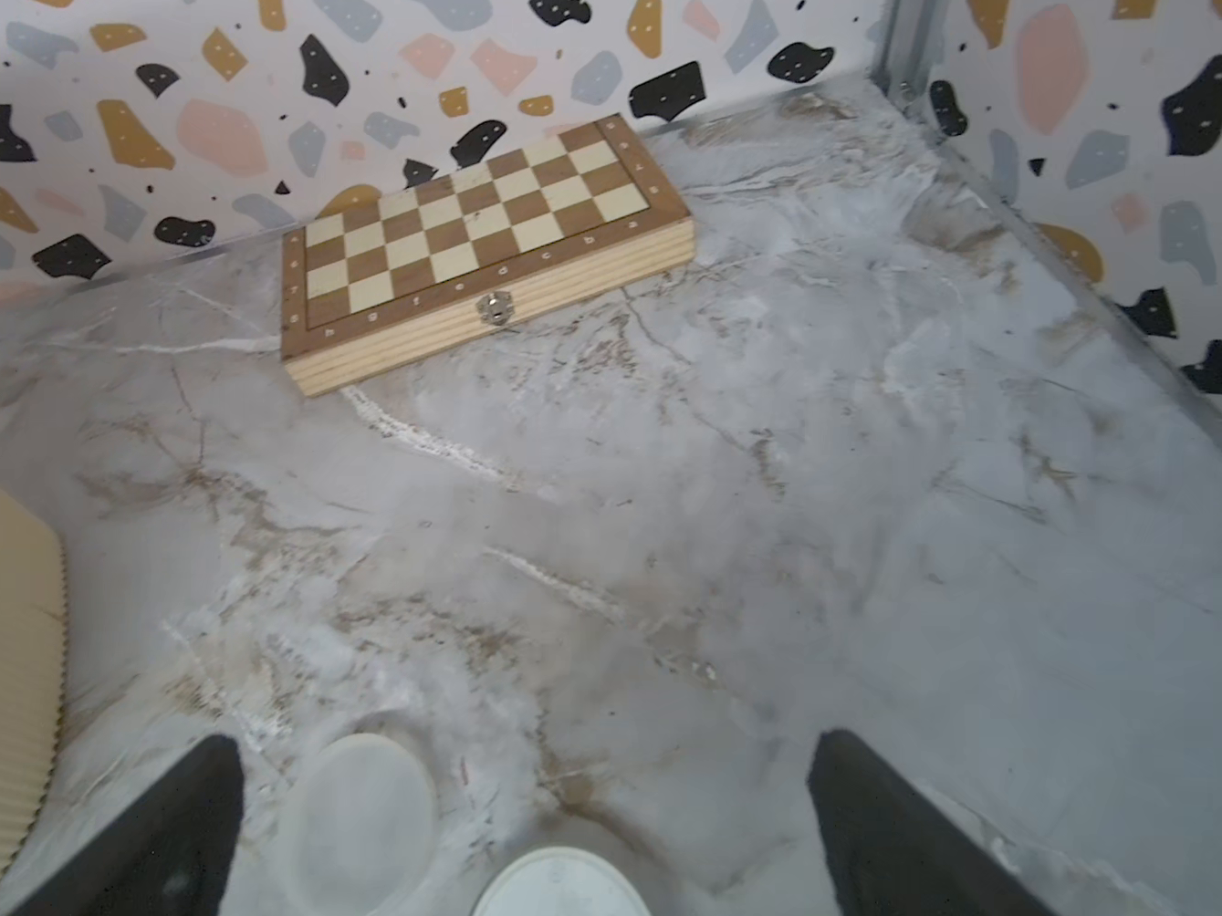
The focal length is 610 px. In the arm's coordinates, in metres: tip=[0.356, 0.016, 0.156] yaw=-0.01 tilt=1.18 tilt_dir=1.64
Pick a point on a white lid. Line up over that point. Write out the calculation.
White lid: at (560, 910)
Where the gripper would land: (614, 872)
Error right in the image ≈ -0.018 m
Error up in the image ≈ -0.009 m
Image right, in the arm's axes = (cos(yaw), sin(yaw)) = (cos(-0.01), sin(-0.01)) = (1.000, -0.010)
Image up, in the arm's axes = (-sin(yaw), cos(yaw)) = (0.010, 1.000)
Move = error right * image right + error up * image up = -0.018 * (1.000, -0.010) + (-0.009) * (0.010, 1.000) = (-0.018, -0.009) m
New position = tip + move = (0.356, 0.016) + (-0.018, -0.009) = (0.338, 0.007) m
Distance to move = sqrt((-0.018)^2 + (-0.009)^2) = 0.02012 m
Already lined up (within 0.02 m)? 0.02012 >= 0.02, so no
